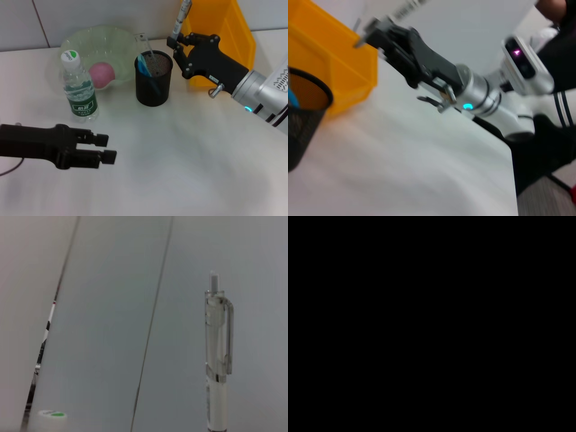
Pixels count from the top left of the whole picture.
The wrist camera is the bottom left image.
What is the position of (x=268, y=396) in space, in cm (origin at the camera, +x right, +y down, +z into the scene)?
(17.0, 10.1, 38.3)

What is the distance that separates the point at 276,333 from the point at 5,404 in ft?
2.365

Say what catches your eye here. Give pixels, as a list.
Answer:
- pen [218,360]

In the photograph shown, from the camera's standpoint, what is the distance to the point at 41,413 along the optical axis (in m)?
0.288

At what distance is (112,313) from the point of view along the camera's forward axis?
0.661 metres

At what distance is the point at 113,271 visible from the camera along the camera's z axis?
2.295 ft

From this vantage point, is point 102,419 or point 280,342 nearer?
point 280,342

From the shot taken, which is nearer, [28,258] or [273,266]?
[273,266]

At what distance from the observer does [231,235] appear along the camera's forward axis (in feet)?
1.611

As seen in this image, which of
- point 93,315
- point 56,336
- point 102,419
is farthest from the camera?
point 56,336

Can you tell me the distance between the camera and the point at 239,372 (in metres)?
0.419

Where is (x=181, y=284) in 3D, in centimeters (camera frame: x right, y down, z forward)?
(6.9, -8.0, 53.8)

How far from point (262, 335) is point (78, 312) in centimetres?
51.1

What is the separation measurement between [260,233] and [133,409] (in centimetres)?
39.6

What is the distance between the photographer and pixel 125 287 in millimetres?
653

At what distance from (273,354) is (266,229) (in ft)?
0.679

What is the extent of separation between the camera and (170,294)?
1.815ft

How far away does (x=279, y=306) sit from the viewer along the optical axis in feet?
1.325
